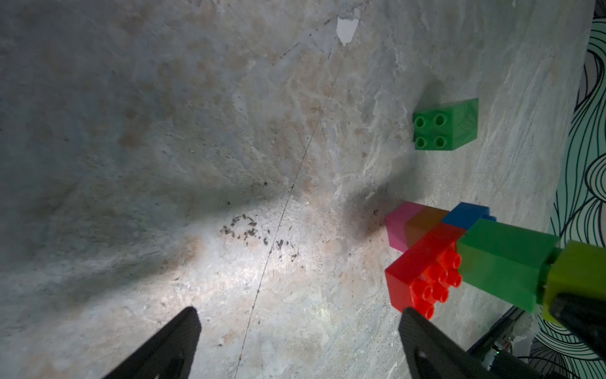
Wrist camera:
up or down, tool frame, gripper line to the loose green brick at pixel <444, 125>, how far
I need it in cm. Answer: 5.7 cm up
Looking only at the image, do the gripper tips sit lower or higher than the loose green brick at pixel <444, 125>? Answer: Lower
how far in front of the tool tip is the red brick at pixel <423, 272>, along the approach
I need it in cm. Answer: Around 3.4 cm
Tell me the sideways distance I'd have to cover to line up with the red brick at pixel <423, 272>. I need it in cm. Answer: 7.6 cm to the right
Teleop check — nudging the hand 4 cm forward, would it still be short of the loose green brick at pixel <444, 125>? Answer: Yes
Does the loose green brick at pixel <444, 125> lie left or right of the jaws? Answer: Right
